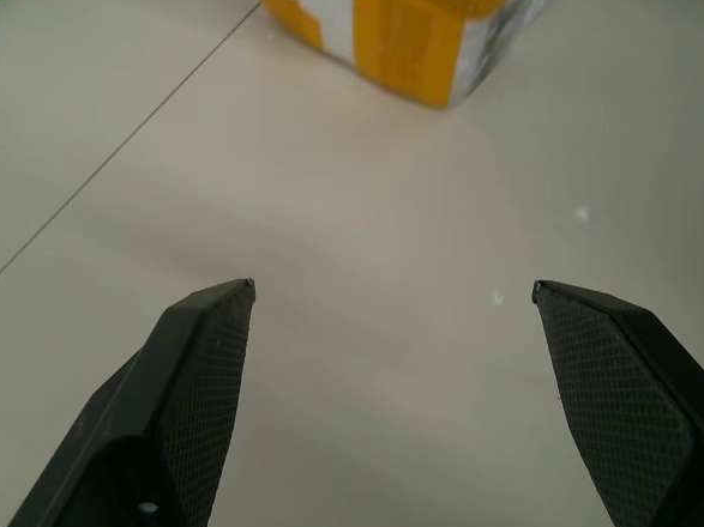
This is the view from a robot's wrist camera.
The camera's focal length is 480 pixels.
What's the camera depth reading for the spot at pixel (172,411)? Tell me briefly.
Answer:
Depth: 61 millimetres.
Range to the spot at pixel (170,426)? Tell me briefly.
Answer:
Looks like 61 millimetres.
Report the depth value at the spot at pixel (630,459). Tell me briefly.
Answer:
69 millimetres or so.
i need the depth for the spot at pixel (199,437)
Answer in a sentence.
Answer:
The camera is 69 millimetres from the spot at pixel (199,437).
